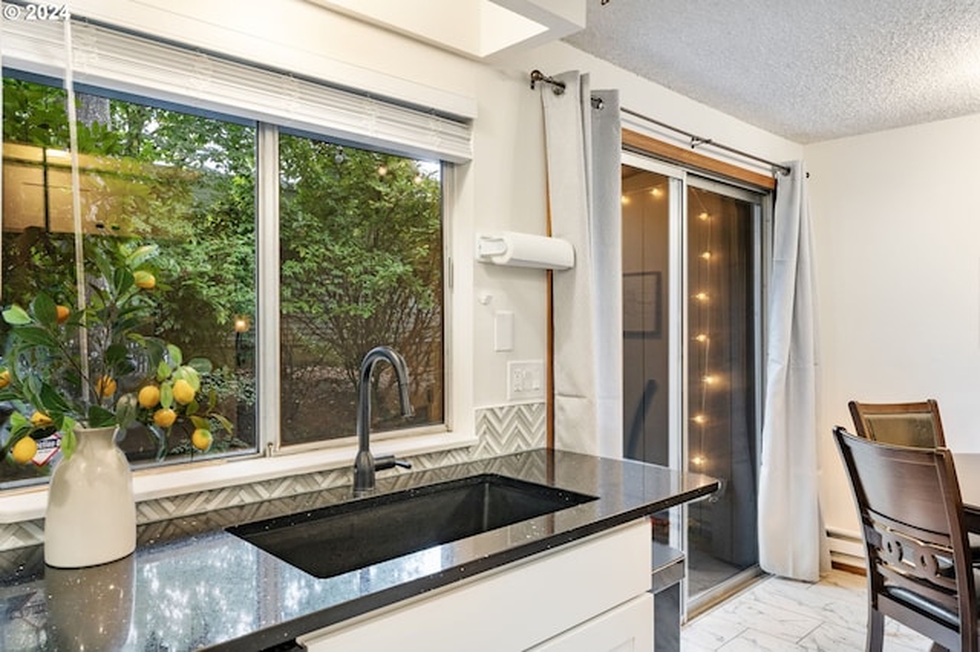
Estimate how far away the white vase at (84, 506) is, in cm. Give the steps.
Edges: (90, 428), (89, 567)
Actual size ≈ 23.9 cm
Apparent size = sqrt((90 - 89)^2 + (567 - 428)^2) = 139 px
Focal length ≈ 640 px
Depth = focal length * actual size / apparent size = 640 * 23.9 / 139 = 110.0 cm
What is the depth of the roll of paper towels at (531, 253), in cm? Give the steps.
Edges: (476, 246), (574, 255)
Actual size ≈ 30.8 cm
Apparent size = sqrt((574 - 476)^2 + (255 - 246)^2) = 98 px
Depth = focal length * actual size / apparent size = 640 * 30.8 / 98 = 201.1 cm
